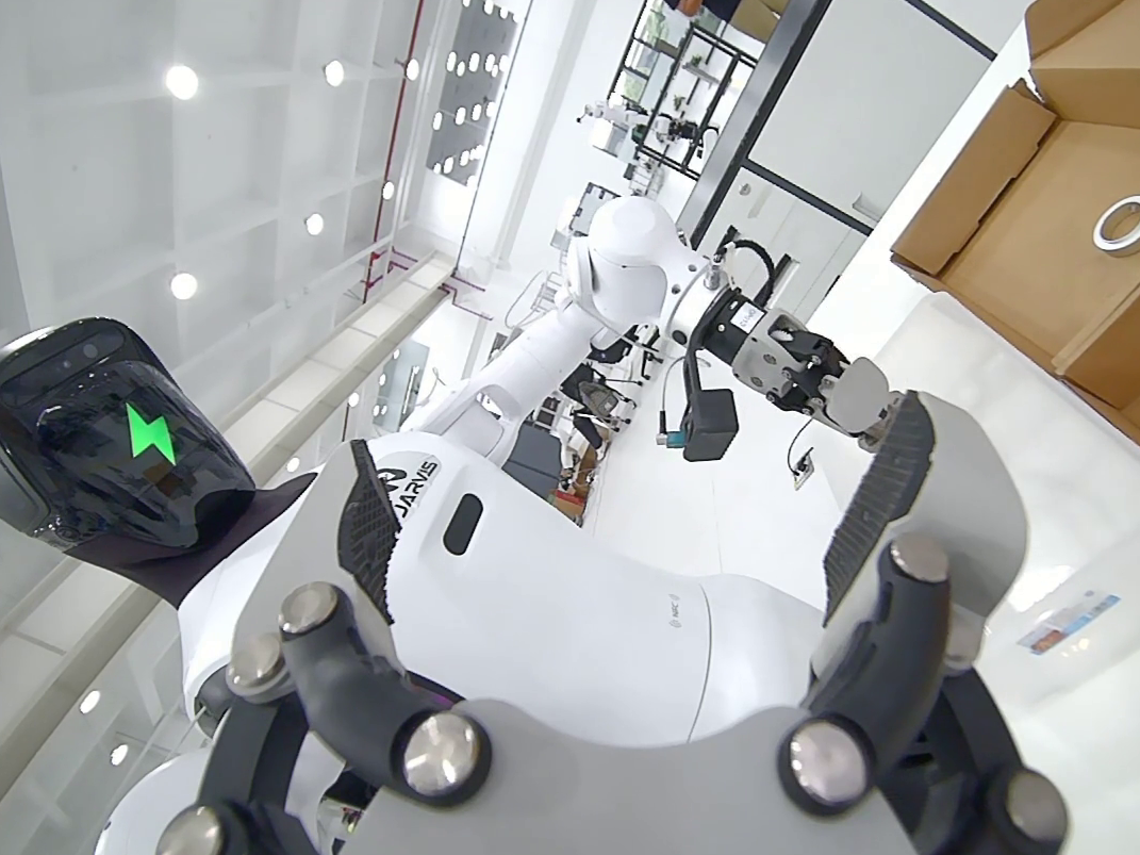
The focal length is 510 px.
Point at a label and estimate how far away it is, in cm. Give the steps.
Pixel: (1075, 617)
Opposite edges: (1026, 648), (1102, 596)
Size in pixels = √((1102 − 1026)² + (648 − 596)²) = 92 px
True size ≈ 6.3 cm
Distance from the camera = focal length × true size / size in pixels = 510 × 6.3 / 92 = 34.9 cm
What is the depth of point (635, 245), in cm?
41.7
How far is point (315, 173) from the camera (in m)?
5.449
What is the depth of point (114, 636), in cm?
400.4
